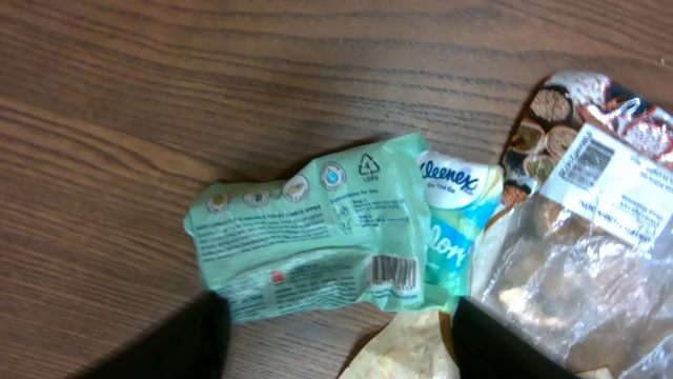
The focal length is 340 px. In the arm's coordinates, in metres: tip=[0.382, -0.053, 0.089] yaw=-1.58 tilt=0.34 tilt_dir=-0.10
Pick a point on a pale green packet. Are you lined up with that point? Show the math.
Pale green packet: at (311, 241)
Spot straight below the gripper: (331, 247)
Gap right in the picture ≈ -0.010 m
Gap up in the picture ≈ 0.002 m
Picture right, in the arm's axes = (cos(yaw), sin(yaw)) = (cos(-1.58), sin(-1.58)) = (-0.009, -1.000)
Picture up, in the arm's axes = (-sin(yaw), cos(yaw)) = (1.000, -0.009)
Move = gap right × picture right + gap up × picture up = -0.010 × (-0.009, -1.000) + 0.002 × (1.000, -0.009) = (0.002, 0.010) m
Target = tip + move = (0.382, -0.053) + (0.002, 0.010) = (0.384, -0.043) m
Length of the move = √(0.002² + 0.010²) = 0.010 m
Lined up (within 0.02 m)? 0.010 < 0.02, so yes
